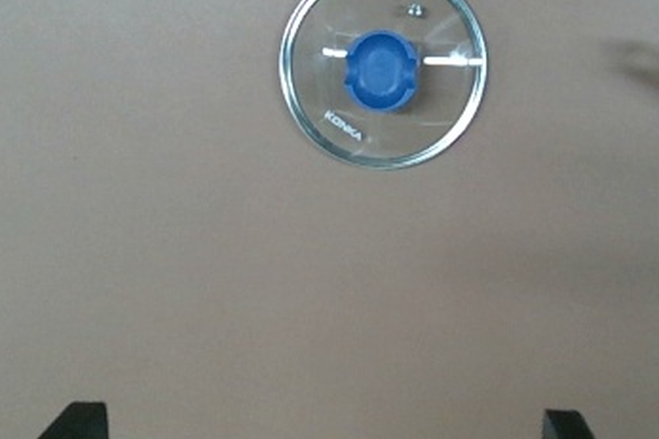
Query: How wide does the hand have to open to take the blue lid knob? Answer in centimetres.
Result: About 5.6 cm.
